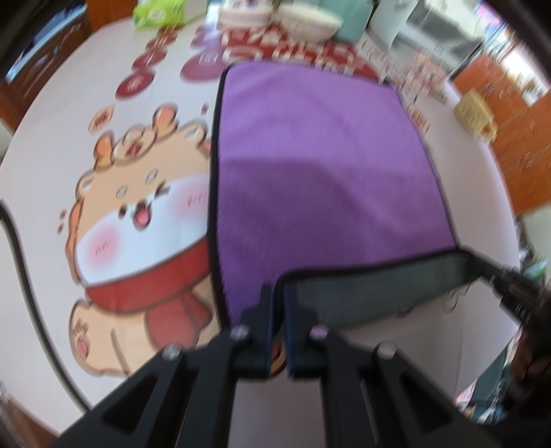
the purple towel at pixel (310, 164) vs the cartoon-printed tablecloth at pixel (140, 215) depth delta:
39 millimetres
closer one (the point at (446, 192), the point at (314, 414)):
the point at (314, 414)
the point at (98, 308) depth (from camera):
129 millimetres
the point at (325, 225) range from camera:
184 millimetres
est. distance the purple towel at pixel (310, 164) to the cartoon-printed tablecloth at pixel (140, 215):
160 millimetres
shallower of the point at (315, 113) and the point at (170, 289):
the point at (170, 289)
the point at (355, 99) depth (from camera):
249 millimetres
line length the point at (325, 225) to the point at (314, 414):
176 millimetres
